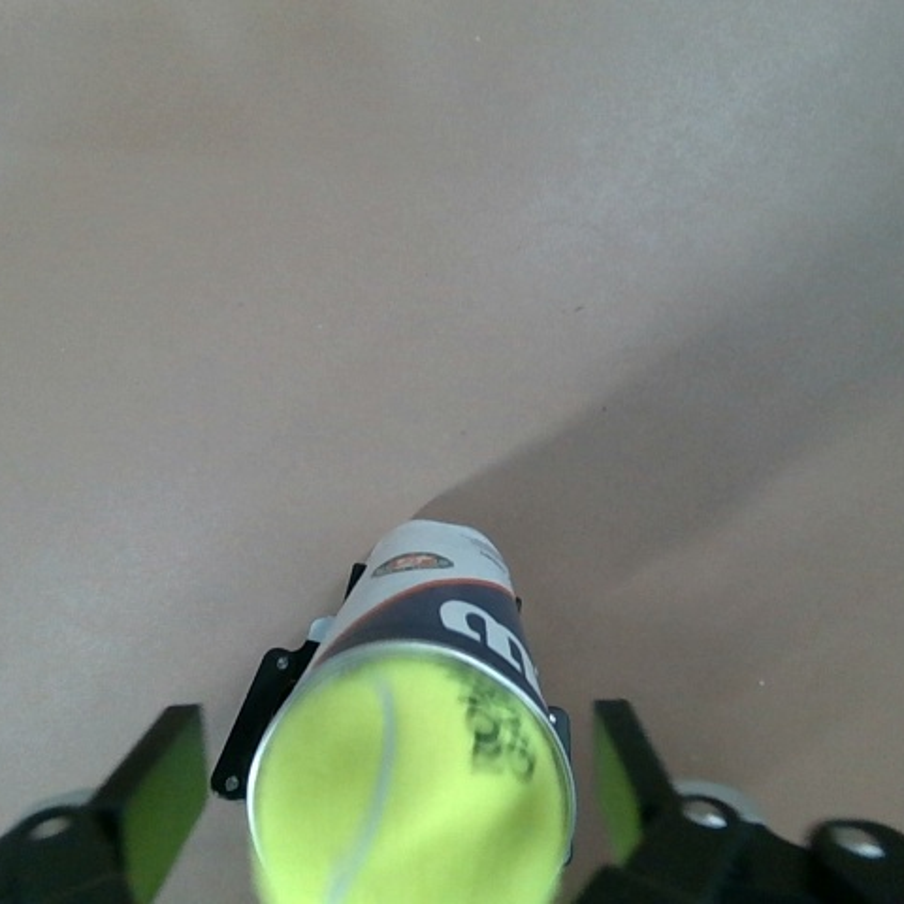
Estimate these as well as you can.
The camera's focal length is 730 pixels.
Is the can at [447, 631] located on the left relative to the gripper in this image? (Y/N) N
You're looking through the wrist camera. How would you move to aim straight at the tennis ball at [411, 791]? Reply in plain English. Before approaching the tennis ball at [411, 791], the arm must first move 3 mm right and 8 mm down.
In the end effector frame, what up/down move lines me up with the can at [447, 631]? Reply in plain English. To line the gripper up with the can at [447, 631] in its own frame, it must move 10 mm up.
